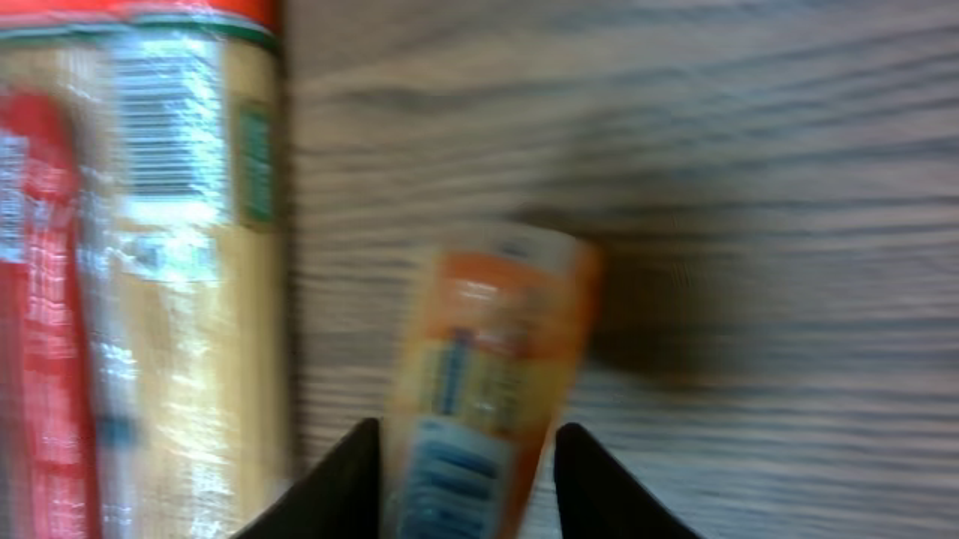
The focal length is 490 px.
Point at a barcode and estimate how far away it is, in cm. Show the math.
Position in the image: (168, 84)
Endpoints: (164, 35), (176, 218)
Size in the image = sqrt((176 - 164)**2 + (218 - 35)**2) = 183 px
True size ~ 4.3 cm
Depth = focal length * true size / size in the image = 490 * 4.3 / 183 = 11.5 cm
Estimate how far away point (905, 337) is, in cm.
9.7
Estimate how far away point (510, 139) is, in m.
0.118
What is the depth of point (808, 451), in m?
0.105
